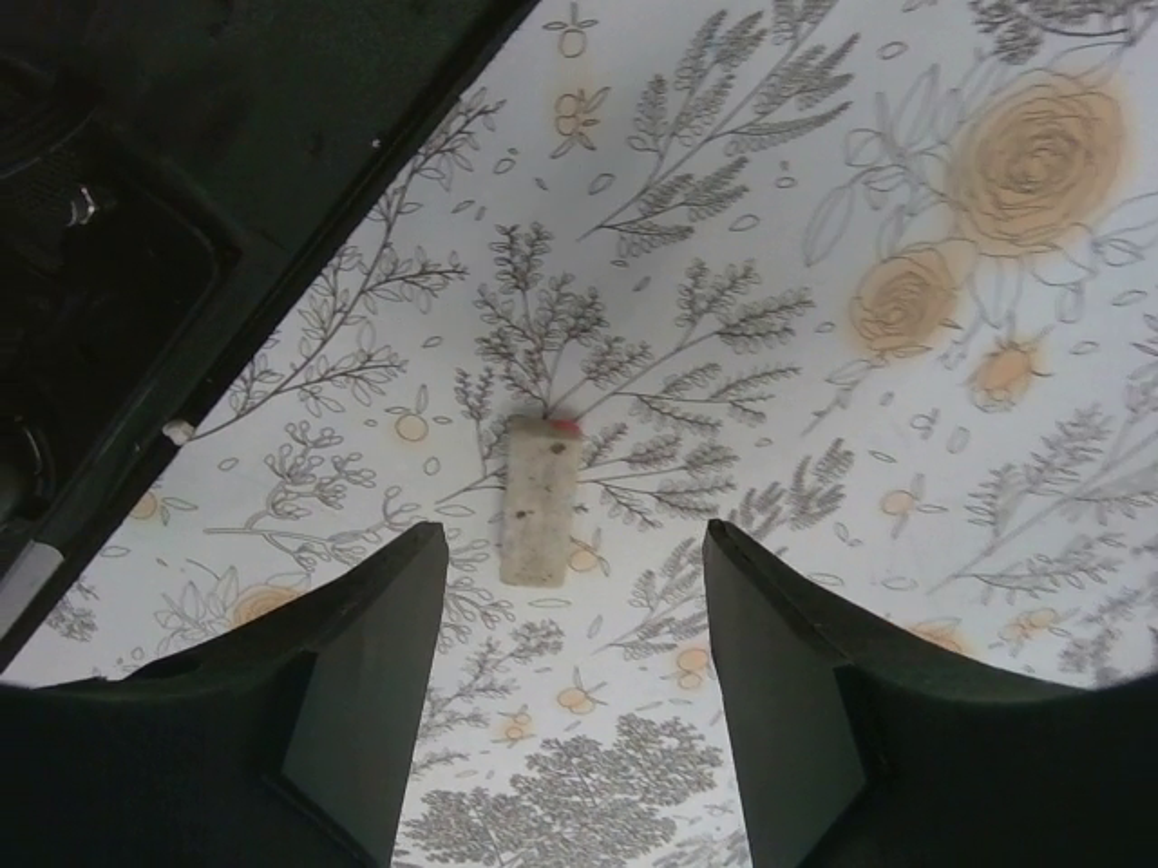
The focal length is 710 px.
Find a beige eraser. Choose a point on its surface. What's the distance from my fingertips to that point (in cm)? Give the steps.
Where the fingertips would meet: pixel (573, 533), depth ≈ 14.9 cm
Beige eraser: pixel (538, 500), depth ≈ 20.4 cm
Ahead = object depth - fingertip depth = 20.4 - 14.9 = 5.5 cm
Right of the fingertips ≈ -1.0 cm
Down from the fingertips ≈ -0.2 cm
Total distance = sqrt(ahead^2 + right^2 + down^2) = sqrt(5.5^2 + (-1.0)^2 + (-0.2)^2) = 5.6 cm
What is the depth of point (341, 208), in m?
0.18
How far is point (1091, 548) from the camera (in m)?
0.23
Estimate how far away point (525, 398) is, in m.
0.20
